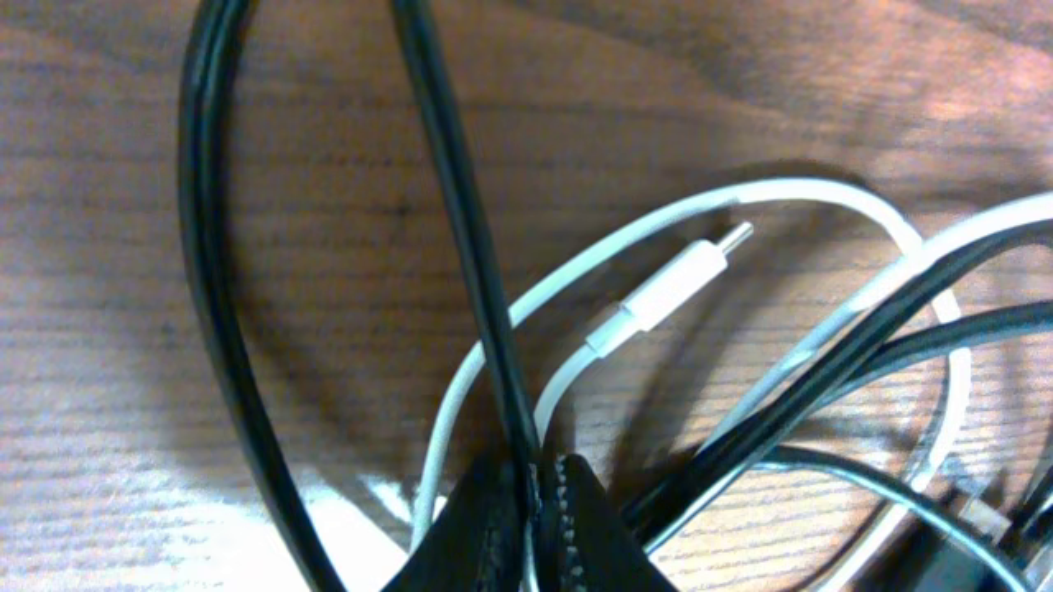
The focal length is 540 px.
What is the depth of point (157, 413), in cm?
8.1
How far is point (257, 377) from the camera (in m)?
0.082
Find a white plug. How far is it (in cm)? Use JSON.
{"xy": [696, 265], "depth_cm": 8.8}
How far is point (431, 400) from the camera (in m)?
0.090
